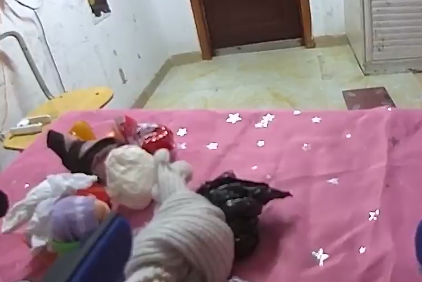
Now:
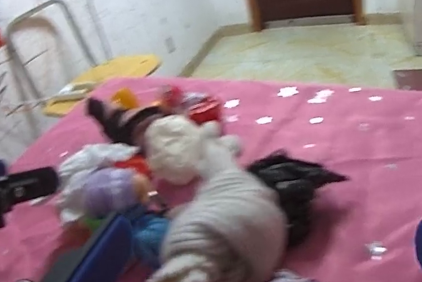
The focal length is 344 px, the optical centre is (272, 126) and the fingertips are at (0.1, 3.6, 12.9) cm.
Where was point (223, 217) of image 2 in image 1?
[178, 232]
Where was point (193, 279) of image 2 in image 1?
out of view
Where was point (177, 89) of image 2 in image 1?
[131, 120]
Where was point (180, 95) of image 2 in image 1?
[134, 126]
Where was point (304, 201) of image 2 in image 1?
[251, 217]
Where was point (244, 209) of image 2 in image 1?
[196, 225]
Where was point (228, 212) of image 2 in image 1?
[182, 227]
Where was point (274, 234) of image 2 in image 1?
[225, 246]
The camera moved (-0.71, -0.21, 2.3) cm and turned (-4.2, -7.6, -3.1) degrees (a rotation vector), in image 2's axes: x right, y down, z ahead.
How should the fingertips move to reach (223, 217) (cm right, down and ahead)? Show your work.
Same point in image 1: (178, 232)
Lens distortion: too large to triangulate
Depth by eye: about 16.2 cm
Right of the camera = (x - centre x) * depth / focal length = (223 - 272) * 16.2 / 344 = -2.3 cm
Down from the camera = (y - centre y) * depth / focal length = (217 - 126) * 16.2 / 344 = 4.3 cm
Offset = (right, down, depth) - fingertips = (-2.3, 4.3, 16.2) - (0.1, 3.6, 12.9) = (-2.4, 0.7, 3.3) cm
Would the fingertips close on that exact spot? no
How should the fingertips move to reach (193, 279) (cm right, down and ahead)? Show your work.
Same point in image 1: out of view, so can't triangulate
Depth by eye: about 13.9 cm
Right of the camera: about -3.5 cm
Down from the camera: about 6.8 cm
Offset = (right, down, depth) - fingertips = (-3.5, 6.8, 13.9) - (0.1, 3.6, 12.9) = (-3.6, 3.2, 1.0) cm
Would the fingertips close on that exact spot? no
